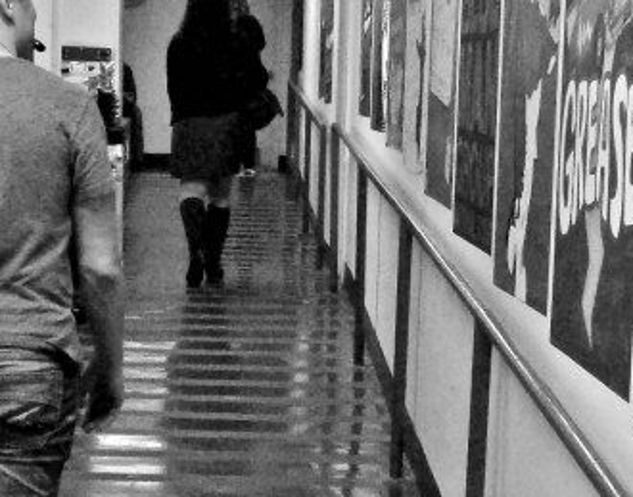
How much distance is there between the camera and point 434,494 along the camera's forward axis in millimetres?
4823

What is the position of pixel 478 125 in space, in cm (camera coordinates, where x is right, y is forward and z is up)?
(36, 406, 28)

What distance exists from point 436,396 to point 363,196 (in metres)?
2.62

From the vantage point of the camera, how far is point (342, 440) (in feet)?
19.1

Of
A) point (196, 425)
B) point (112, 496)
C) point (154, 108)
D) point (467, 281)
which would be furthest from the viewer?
point (154, 108)

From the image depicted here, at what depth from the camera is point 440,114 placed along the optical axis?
4897 mm

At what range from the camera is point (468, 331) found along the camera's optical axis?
174 inches

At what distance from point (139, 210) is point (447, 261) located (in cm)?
993

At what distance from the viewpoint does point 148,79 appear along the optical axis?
19910mm

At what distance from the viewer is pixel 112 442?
5.73m

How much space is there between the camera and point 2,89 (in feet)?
8.37

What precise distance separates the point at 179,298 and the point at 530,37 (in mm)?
5727

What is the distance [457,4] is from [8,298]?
2288 millimetres

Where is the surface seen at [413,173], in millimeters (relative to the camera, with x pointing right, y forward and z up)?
(305, 5681, 235)

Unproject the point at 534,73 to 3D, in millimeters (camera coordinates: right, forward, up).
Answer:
(403, 3339, 323)

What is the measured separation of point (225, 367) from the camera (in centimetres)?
707

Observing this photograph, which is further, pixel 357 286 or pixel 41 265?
pixel 357 286

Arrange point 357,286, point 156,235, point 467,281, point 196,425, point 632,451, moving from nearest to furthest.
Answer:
point 632,451, point 467,281, point 196,425, point 357,286, point 156,235

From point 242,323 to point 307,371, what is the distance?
48.8 inches

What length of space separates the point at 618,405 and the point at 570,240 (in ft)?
1.42

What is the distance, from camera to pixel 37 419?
2.55m

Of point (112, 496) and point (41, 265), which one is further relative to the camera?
point (112, 496)

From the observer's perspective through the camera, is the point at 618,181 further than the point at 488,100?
No
